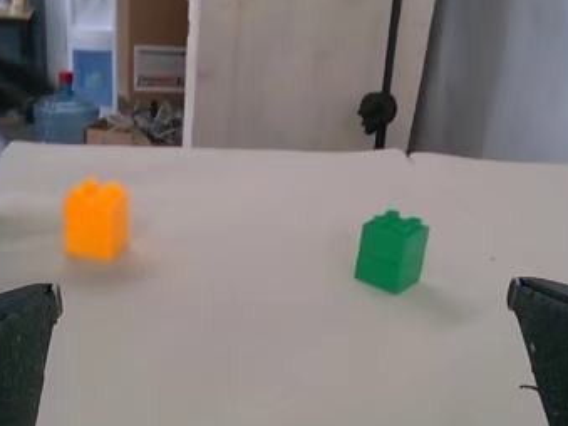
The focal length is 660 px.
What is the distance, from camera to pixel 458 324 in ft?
1.231

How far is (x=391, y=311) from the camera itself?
1.259ft

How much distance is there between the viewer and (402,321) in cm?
37.4

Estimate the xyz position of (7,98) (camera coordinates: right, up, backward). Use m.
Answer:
(-0.183, 0.076, -0.436)

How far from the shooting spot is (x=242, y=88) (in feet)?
3.619

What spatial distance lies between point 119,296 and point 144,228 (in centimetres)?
9.5

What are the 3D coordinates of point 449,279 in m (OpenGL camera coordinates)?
(0.107, -0.043, -0.431)

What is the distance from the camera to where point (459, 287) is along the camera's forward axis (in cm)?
42.1

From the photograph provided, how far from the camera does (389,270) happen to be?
0.404 meters

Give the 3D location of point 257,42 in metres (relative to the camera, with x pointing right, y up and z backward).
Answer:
(-0.044, 0.274, -1.083)

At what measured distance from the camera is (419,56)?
1.151 meters

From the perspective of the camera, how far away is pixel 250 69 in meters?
1.096

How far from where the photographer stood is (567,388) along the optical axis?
0.088 metres
